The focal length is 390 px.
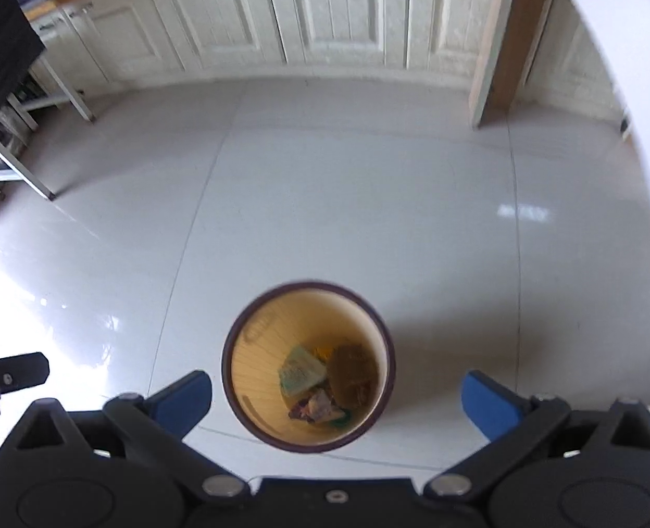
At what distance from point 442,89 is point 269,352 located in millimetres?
842

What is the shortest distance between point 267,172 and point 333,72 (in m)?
0.371

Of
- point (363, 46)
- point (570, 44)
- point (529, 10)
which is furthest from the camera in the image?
point (363, 46)

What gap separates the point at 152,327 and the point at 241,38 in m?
0.796

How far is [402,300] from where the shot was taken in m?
0.772

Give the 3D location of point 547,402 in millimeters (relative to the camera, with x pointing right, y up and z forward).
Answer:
(55, -34, 80)

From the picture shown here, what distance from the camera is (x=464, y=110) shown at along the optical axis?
0.947m

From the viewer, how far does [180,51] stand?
99.2 centimetres

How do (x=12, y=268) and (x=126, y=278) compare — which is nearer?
(x=126, y=278)

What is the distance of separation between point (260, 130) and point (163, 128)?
0.330m

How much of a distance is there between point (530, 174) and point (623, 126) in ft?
1.390

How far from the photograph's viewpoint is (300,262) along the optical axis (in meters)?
0.832

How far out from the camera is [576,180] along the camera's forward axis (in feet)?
2.719

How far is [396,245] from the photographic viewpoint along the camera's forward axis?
0.820 meters

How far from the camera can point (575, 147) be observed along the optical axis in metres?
0.868

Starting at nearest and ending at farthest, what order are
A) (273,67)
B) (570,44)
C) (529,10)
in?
(529,10) < (570,44) < (273,67)

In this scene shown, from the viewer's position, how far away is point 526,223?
0.801m

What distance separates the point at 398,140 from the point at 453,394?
61.5cm

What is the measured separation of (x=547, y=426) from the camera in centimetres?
6.9

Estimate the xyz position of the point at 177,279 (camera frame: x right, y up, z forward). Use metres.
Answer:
(-0.343, -0.034, 0.856)

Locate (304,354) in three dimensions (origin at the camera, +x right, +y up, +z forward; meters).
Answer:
(-0.040, -0.175, 0.733)

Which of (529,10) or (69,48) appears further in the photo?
(69,48)
